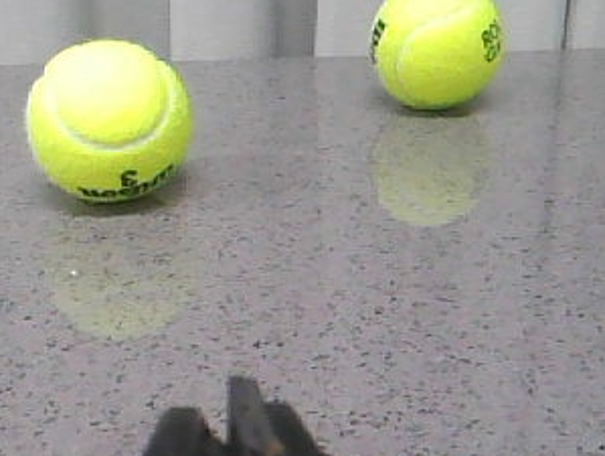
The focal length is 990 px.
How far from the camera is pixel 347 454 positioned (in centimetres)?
26.1

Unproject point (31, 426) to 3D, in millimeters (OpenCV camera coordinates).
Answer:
(-76, 56, 273)

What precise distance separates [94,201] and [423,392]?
19.8 centimetres

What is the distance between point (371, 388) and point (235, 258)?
105 millimetres

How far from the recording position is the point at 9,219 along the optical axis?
41.6 cm

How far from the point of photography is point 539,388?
0.290m

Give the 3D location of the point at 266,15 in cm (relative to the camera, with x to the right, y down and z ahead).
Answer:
(-2.4, -13.8, 64.8)

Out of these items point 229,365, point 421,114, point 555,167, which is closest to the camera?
point 229,365

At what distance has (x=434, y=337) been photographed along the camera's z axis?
1.044ft

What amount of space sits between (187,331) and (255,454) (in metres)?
0.224

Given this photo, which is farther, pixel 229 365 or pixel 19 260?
pixel 19 260

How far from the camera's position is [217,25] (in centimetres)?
64.3

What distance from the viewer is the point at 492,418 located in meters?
0.276

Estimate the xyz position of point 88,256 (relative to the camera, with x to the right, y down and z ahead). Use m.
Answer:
(-0.084, 0.011, 0.381)

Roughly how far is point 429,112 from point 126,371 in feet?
0.954

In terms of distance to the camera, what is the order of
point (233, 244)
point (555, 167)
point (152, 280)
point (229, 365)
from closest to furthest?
point (229, 365), point (152, 280), point (233, 244), point (555, 167)

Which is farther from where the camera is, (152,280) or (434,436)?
(152,280)

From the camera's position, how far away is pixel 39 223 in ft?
1.356

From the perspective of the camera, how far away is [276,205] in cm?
42.7

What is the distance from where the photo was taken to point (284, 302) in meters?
0.343

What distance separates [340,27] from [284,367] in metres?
0.384

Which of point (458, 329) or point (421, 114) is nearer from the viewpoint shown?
point (458, 329)

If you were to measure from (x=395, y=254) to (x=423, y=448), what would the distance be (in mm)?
123
